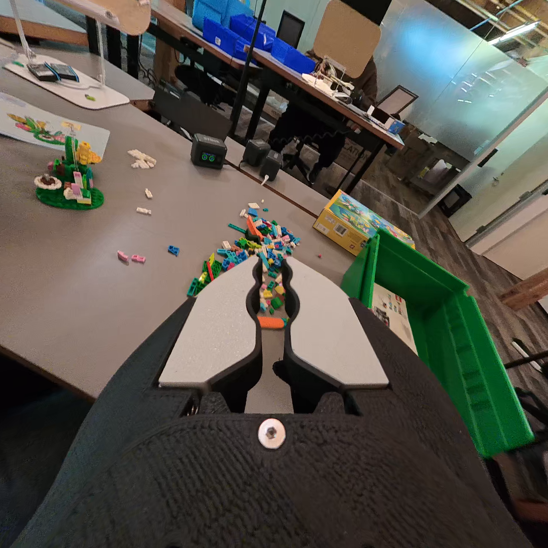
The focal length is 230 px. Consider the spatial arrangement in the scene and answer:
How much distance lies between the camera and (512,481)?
1.232 meters

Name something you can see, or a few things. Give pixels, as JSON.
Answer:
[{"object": "half-built flower model", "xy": [69, 181]}]

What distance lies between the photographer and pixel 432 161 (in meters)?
3.426

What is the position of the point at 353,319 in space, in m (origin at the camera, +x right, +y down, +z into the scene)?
(0.029, 0.017, 0.085)

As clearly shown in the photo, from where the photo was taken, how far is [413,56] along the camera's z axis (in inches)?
108.72

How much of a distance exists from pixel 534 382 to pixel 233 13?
3.853 m

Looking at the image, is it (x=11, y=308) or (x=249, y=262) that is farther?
(x=11, y=308)

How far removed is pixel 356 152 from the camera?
3.564 m

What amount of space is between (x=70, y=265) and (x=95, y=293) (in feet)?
0.171

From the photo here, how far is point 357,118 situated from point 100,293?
1.736m

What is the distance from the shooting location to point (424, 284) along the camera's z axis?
1.562 ft

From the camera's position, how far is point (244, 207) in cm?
53.9

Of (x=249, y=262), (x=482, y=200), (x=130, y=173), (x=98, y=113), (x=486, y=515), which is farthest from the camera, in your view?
(x=482, y=200)

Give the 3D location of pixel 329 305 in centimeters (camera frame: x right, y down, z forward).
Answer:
(2.2, 1.3, 9.1)

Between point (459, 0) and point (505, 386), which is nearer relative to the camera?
point (505, 386)

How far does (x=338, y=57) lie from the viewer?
137.2 centimetres

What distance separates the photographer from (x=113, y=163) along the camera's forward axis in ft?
1.467

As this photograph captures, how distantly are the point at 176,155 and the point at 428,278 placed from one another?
0.636 metres
